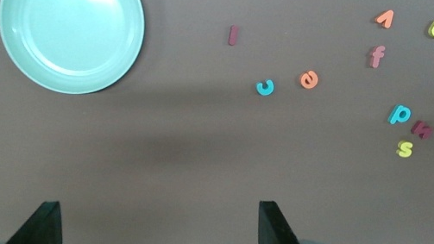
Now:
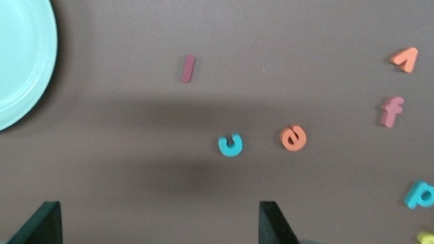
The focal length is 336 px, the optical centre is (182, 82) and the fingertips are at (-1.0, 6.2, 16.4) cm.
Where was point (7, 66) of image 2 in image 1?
[105, 42]
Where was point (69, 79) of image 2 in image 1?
[149, 48]
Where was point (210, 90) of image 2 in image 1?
[249, 50]
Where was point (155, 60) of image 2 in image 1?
[209, 31]
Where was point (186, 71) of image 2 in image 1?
[232, 37]
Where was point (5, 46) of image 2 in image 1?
[103, 28]
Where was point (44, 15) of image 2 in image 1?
[133, 4]
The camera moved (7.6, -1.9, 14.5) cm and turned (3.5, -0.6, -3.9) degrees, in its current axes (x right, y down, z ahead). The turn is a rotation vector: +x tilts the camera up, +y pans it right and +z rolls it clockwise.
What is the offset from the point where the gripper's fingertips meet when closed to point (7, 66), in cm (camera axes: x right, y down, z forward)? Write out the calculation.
Same point in image 1: (105, 42)
Lens distortion: small
Without the rotation = (105, 42) rotated by (-3.5, 0.6, 3.9) degrees = (111, 58)
Disparity in x = 111 - 7 = 104 px
Pixels from centre = 111 - 182 = -71 px
Depth = (focal length * move right - pixels from centre * move ahead) / disparity = (336 * 7.6 - (-71) * 14.5) / 104 = (2553.6 - (-1029.5)) / 104 = 3583.1 / 104 = 34.5 cm
Right of the camera ~ -18.2 cm
Down from the camera ~ -1.6 cm
Offset = (right, down, depth) - fingertips = (-18.2, -1.6, 34.5) - (-1.0, 6.2, 16.4) = (-17.2, -7.8, 18.1) cm
Between the fingers? no
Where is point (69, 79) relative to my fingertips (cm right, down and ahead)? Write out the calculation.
Same point in image 1: (149, 48)
Lens distortion: small
Without the rotation = (149, 48) rotated by (-3.5, 0.6, 3.9) degrees = (154, 67)
Disparity in x = 154 - 69 = 85 px
Pixels from centre = 154 - 182 = -28 px
Depth = (focal length * move right - pixels from centre * move ahead) / disparity = (336 * 7.6 - (-28) * 14.5) / 85 = (2553.6 - (-406)) / 85 = 2959.6 / 85 = 34.8 cm
Right of the camera = (x - centre x) * depth / focal length = (69 - 182) * 34.8 / 336 = -11.7 cm
Down from the camera = (y - centre y) * depth / focal length = (79 - 82) * 34.8 / 336 = -0.3 cm
Offset = (right, down, depth) - fingertips = (-11.7, -0.3, 34.8) - (-1.0, 6.2, 16.4) = (-10.7, -6.5, 18.4) cm
Between the fingers? no
